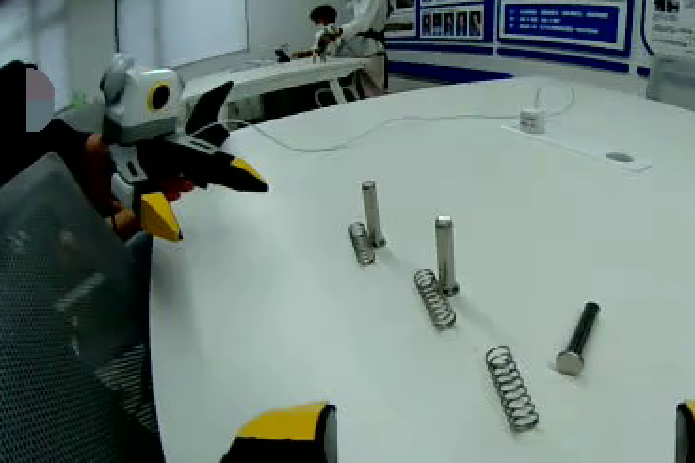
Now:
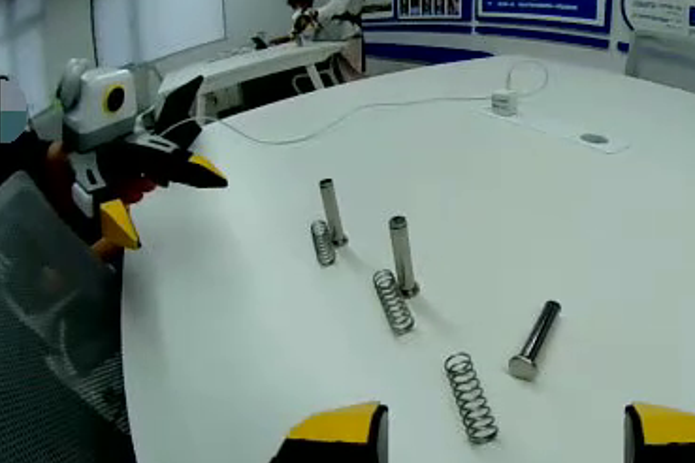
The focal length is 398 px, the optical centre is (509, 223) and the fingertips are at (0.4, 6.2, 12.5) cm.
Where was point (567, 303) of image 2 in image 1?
[602, 304]
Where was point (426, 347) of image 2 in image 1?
[467, 341]
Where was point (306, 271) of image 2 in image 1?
[344, 270]
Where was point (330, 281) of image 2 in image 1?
[369, 279]
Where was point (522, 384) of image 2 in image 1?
[566, 379]
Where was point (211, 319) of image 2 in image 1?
[248, 311]
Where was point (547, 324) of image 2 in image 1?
[588, 324]
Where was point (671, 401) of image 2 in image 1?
out of view
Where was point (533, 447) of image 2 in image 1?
[575, 438]
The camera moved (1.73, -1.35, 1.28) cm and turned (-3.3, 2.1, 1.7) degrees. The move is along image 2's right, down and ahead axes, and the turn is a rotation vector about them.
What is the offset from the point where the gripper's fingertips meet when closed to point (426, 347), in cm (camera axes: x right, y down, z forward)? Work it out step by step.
In image 1: (467, 341)
Lens distortion: too large to triangulate
Depth by eye ≈ 22.5 cm
Right of the camera ≈ -4.9 cm
Down from the camera ≈ 7.4 cm
From the fingertips = (right, down, depth) - fingertips = (-4.9, 7.4, 22.5) - (0.4, 6.2, 12.5) = (-5.3, 1.2, 10.0) cm
Between the fingers? no
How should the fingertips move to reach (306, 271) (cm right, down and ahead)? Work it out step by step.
In image 1: (344, 270)
Lens distortion: too large to triangulate
Depth by eye ≈ 28.0 cm
Right of the camera ≈ -15.8 cm
Down from the camera ≈ 3.8 cm
From the fingertips = (right, down, depth) - fingertips = (-15.8, 3.8, 28.0) - (0.4, 6.2, 12.5) = (-16.2, -2.4, 15.5) cm
Between the fingers? no
